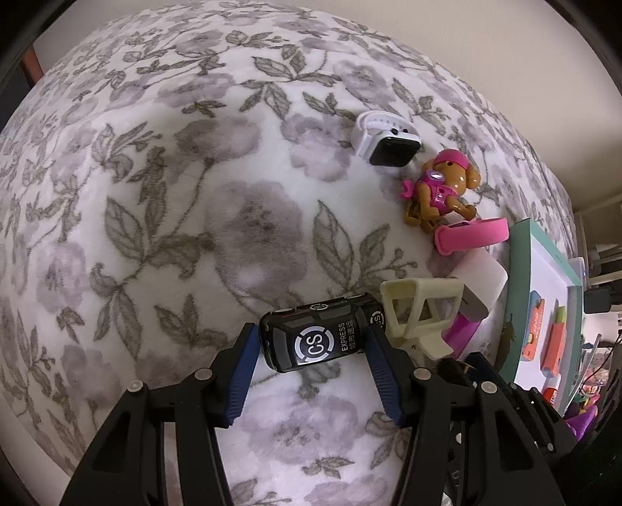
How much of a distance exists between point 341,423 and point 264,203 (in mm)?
147

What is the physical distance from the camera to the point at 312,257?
14.2cm

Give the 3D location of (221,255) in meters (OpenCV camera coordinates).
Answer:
(-0.051, -0.007, 0.131)

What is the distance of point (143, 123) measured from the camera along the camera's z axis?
0.13m

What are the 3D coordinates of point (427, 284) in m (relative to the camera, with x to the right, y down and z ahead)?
(0.063, 0.009, 0.117)

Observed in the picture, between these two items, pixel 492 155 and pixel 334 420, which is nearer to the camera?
pixel 334 420

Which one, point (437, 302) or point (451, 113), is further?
point (451, 113)

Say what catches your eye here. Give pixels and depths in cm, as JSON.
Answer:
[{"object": "black toy car", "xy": [319, 335], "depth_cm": 10.7}, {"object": "white watch", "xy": [385, 140], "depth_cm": 13.7}, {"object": "flowered blanket", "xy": [163, 218], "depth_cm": 12.7}, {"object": "toy dog", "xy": [443, 187], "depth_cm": 14.5}]

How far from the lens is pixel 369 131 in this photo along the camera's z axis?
141 millimetres

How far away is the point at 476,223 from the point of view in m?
0.12

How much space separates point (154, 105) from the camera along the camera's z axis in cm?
13.8

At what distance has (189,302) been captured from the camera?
0.405 ft

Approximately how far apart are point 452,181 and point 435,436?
0.537 ft

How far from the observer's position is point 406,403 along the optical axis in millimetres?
64

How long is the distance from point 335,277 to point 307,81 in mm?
177

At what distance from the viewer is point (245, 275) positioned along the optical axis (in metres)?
0.13

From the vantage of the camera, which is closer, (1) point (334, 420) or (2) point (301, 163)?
(1) point (334, 420)

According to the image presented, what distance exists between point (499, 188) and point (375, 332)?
0.780 feet
